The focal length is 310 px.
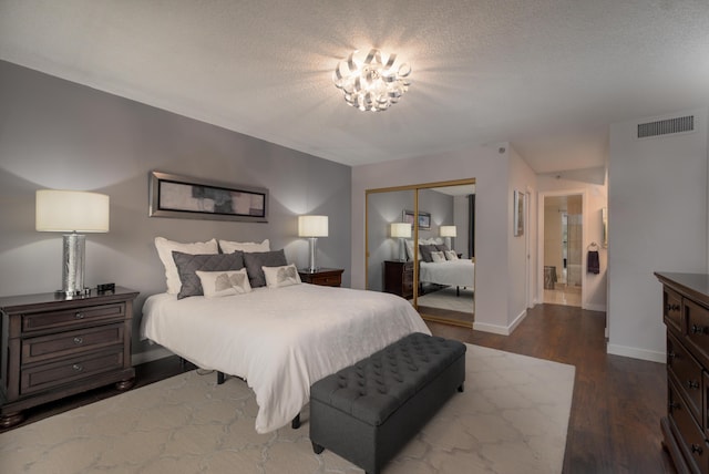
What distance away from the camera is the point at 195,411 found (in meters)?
2.20

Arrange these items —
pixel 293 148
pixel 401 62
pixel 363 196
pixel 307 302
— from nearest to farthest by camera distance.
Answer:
pixel 401 62
pixel 307 302
pixel 293 148
pixel 363 196

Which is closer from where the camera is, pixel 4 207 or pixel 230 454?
pixel 230 454

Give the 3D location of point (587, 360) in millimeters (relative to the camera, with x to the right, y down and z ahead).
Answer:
(2433, 1289, 3199)

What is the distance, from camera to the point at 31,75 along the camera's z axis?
8.08ft

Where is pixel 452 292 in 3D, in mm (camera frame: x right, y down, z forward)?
(1520, 867, 4754)

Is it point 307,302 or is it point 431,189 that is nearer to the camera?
point 307,302

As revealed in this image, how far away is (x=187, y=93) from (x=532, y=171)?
5.40 m

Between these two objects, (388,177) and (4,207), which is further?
(388,177)

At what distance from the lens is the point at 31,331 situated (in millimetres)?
2086

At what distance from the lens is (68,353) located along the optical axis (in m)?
2.25

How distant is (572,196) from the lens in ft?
19.8

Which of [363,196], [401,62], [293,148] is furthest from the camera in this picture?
[363,196]

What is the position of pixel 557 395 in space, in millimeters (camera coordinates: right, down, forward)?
(1633, 1277, 2463)

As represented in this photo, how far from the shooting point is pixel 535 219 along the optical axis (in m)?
5.72

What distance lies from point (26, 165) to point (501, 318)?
513 cm

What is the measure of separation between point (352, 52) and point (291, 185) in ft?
8.69

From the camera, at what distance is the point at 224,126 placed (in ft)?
12.2

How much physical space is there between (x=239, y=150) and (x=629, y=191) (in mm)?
4535

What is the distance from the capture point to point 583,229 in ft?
17.9

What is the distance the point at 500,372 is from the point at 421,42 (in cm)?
284

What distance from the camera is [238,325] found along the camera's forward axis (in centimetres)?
211

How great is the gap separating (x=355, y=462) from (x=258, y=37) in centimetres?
261
